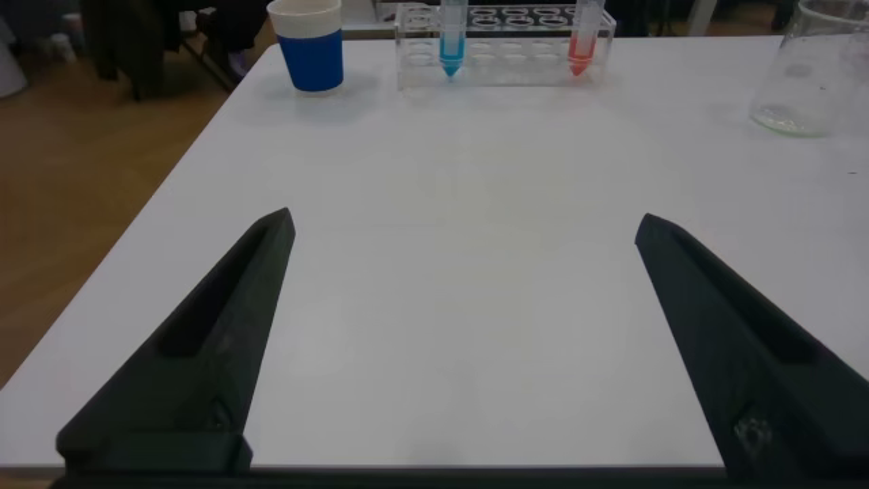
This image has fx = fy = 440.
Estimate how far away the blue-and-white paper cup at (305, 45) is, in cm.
45.5
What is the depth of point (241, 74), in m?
2.259
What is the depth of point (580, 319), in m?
0.269
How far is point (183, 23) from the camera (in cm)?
256.9
